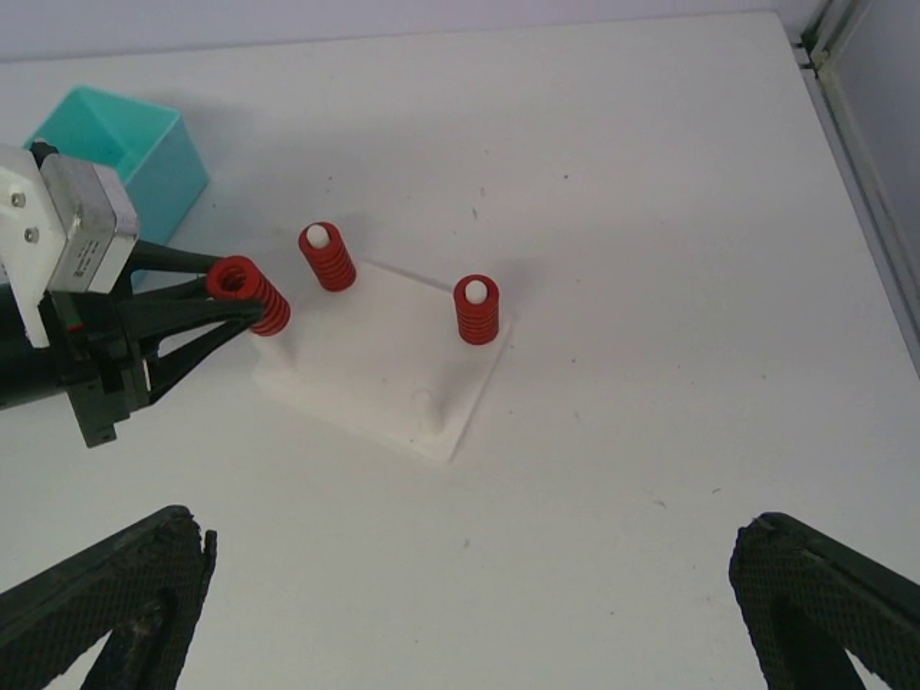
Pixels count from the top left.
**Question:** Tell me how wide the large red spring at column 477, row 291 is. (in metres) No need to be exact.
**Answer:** Measured across, the large red spring at column 477, row 291 comes to 0.03 meters.

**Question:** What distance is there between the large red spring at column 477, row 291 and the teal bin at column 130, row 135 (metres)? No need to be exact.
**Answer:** As the crow flies, the large red spring at column 477, row 291 to the teal bin at column 130, row 135 is 0.37 meters.

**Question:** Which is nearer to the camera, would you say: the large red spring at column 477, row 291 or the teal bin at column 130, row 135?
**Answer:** Between the large red spring at column 477, row 291 and the teal bin at column 130, row 135, the one that comes first in depth is the large red spring.

